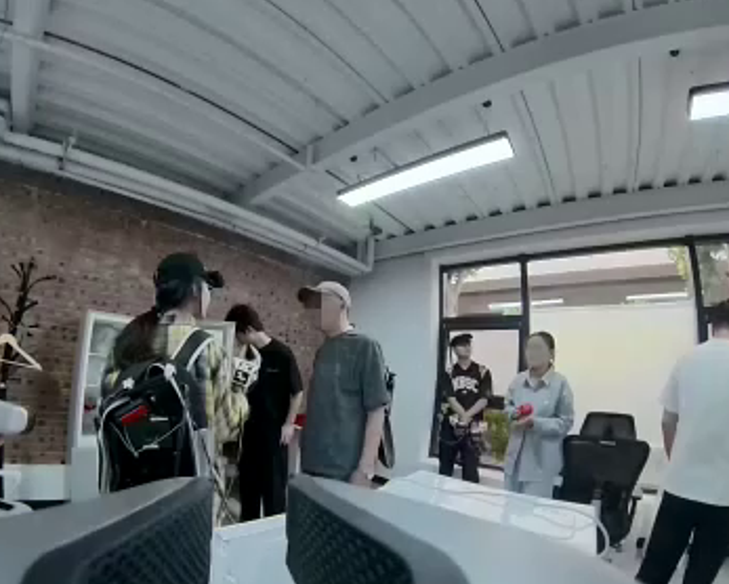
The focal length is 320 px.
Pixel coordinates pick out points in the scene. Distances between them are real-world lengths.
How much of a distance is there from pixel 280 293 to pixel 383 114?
214.7 centimetres

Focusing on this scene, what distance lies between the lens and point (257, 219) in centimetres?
272.6

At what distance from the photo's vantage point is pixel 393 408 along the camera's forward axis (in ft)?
12.602

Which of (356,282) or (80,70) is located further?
(356,282)

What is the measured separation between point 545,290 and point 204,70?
363.4cm

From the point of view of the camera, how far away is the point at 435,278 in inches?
158.30

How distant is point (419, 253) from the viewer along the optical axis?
4.146 m

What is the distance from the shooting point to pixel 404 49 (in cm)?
161.3

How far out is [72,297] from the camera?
168.8 centimetres

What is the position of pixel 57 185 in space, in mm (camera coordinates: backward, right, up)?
(-1655, -2265, 926)

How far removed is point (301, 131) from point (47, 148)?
182.3 cm

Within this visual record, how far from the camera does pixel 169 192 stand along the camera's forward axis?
2149 mm

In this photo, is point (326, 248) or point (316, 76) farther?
point (326, 248)

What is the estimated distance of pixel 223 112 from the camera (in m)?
1.926

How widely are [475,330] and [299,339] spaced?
6.728ft

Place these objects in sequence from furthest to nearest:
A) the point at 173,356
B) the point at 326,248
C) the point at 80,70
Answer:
the point at 326,248
the point at 80,70
the point at 173,356

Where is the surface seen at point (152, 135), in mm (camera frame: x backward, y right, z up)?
(-2002, -1563, 1302)

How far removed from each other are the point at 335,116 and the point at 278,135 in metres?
0.467

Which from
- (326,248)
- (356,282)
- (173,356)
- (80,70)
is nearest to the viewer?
(173,356)

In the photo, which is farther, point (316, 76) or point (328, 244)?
point (328, 244)

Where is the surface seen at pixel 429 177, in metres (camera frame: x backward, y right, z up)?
(-2.183, 0.456, 0.762)

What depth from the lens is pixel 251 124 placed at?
2.107 m

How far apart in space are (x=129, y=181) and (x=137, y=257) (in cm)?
64.8
